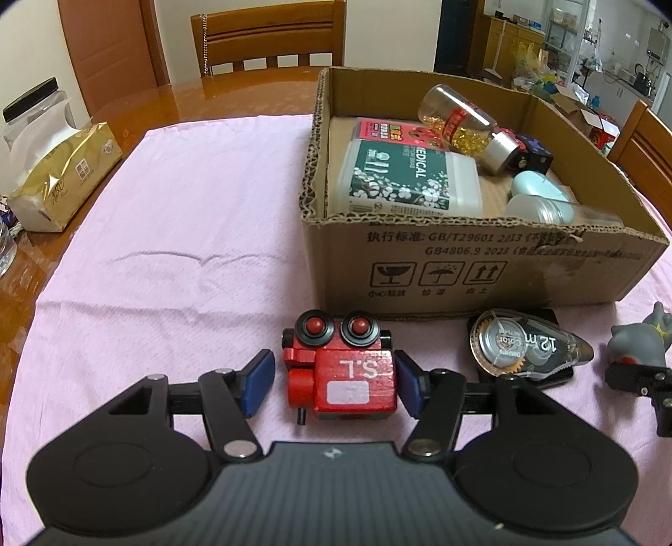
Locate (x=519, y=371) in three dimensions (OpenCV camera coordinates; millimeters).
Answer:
(99, 47, 140)

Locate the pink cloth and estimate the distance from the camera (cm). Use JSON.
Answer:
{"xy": [176, 234], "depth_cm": 21.8}

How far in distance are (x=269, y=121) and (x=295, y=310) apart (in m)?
0.255

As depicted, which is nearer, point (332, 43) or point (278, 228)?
point (278, 228)

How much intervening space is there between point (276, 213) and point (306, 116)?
17.8cm

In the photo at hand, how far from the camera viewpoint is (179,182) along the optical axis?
259 millimetres

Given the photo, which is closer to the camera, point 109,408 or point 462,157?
point 109,408

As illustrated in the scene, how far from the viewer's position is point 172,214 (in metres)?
0.232

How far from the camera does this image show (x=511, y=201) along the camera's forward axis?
168 millimetres

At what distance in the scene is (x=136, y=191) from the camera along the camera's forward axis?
10.08 inches

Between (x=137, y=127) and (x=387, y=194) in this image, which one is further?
(x=137, y=127)

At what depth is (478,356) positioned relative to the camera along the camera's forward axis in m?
0.146

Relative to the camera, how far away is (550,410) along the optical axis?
0.223 feet

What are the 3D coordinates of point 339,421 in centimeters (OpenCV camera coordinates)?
(0.4, 6.8, 14.4)

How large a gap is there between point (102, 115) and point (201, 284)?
555mm

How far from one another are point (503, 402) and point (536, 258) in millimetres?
90

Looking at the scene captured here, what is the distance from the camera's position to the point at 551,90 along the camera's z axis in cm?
212.5

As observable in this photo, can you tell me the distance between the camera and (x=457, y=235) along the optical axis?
12.1 cm

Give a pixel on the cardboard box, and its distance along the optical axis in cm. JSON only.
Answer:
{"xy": [482, 269], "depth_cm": 14.0}
